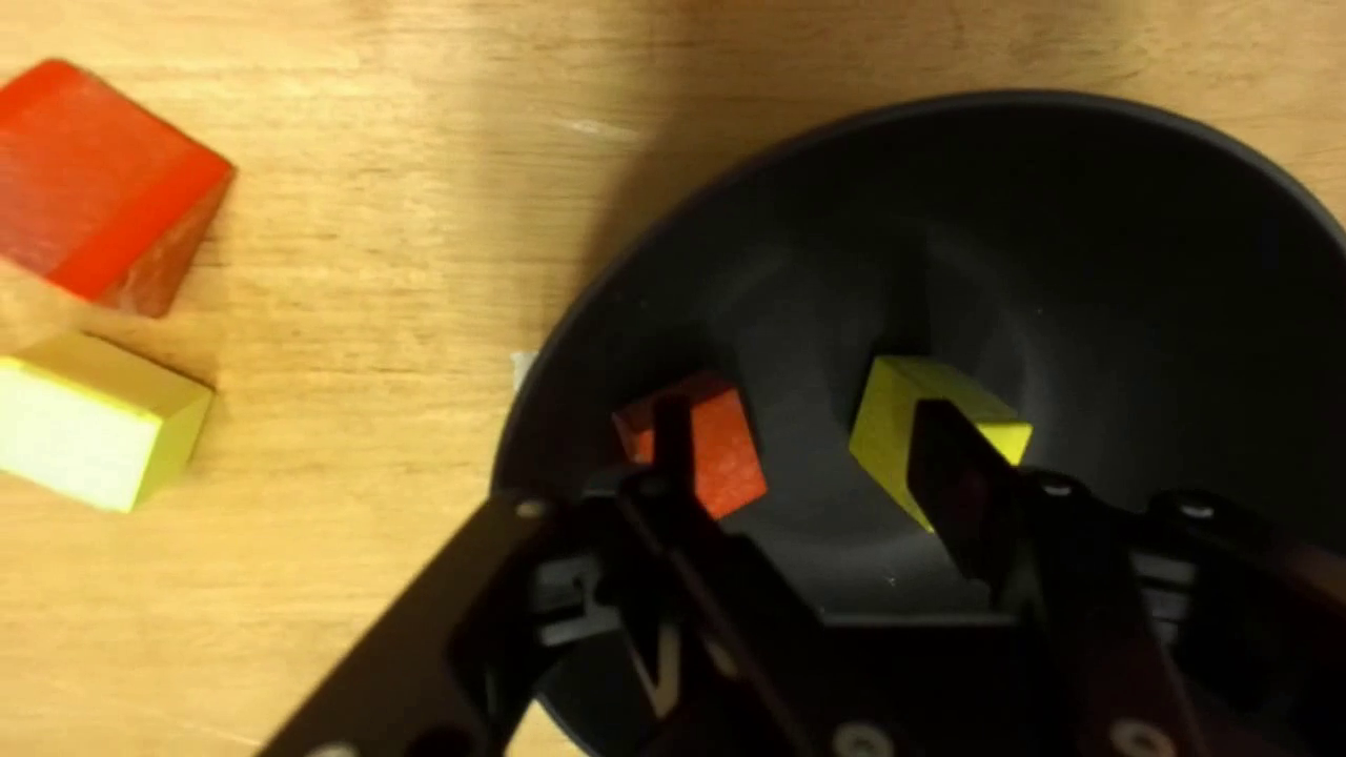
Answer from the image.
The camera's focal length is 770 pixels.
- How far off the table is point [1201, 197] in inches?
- 1.8 inches
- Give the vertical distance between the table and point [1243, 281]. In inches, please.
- 1.7 inches
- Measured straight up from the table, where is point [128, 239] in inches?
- 1.1 inches
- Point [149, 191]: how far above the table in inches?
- 0.7 inches
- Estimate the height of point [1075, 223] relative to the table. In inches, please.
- 1.0 inches
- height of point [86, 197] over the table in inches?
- 1.0 inches
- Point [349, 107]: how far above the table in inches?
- 0.0 inches
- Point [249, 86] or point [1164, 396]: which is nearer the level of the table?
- point [249, 86]
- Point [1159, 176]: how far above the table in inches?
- 1.7 inches
